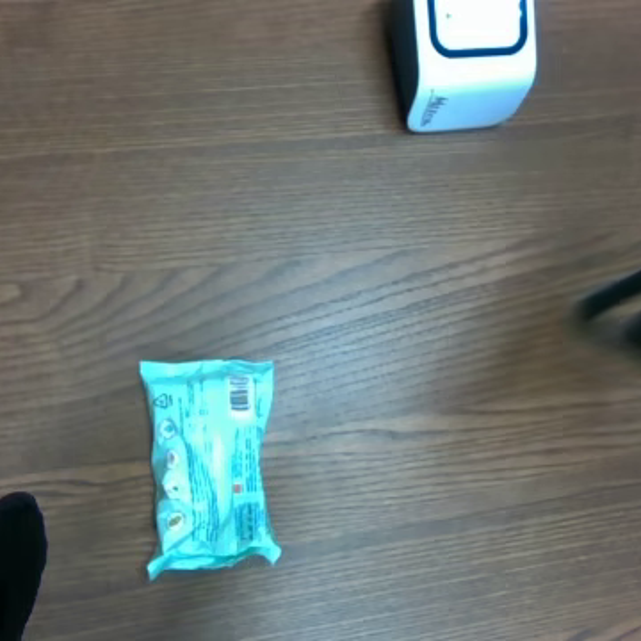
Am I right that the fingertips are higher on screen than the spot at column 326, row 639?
Yes.
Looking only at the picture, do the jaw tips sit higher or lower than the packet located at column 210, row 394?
Lower.
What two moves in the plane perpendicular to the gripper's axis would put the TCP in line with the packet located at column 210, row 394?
3.2 inches left, 5.2 inches down.
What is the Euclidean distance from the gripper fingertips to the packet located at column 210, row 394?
About 11.2 inches.
